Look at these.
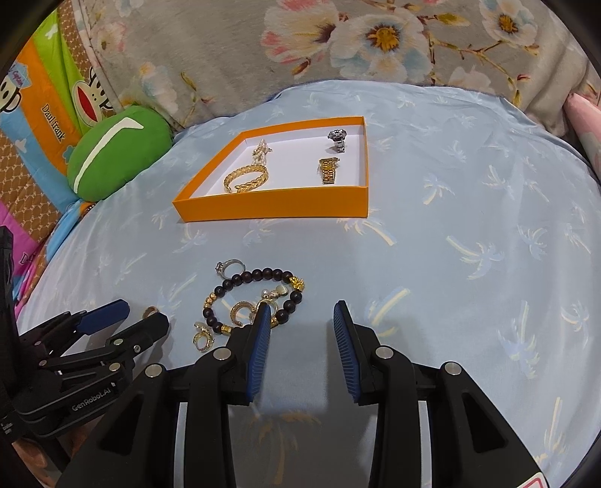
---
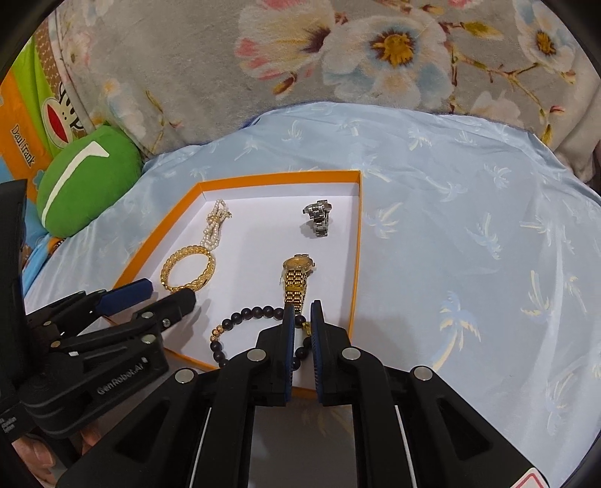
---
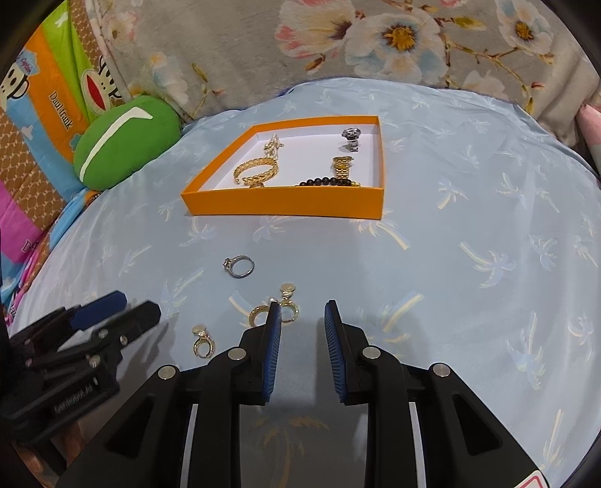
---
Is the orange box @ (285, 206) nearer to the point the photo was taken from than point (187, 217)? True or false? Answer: true
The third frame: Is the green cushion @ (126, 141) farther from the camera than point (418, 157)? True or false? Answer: true
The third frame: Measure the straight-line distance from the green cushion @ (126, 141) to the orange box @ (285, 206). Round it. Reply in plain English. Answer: Close to 0.56 m.
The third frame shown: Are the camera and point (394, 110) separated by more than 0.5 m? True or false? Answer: false
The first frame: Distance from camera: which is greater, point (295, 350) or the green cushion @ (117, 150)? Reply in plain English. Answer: The green cushion @ (117, 150) is further away.
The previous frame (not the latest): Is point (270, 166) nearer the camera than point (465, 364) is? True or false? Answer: false
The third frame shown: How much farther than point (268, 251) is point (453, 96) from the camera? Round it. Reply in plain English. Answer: Point (453, 96) sits 0.13 m further back.
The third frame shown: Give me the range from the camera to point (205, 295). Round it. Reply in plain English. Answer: That's 0.17 m.
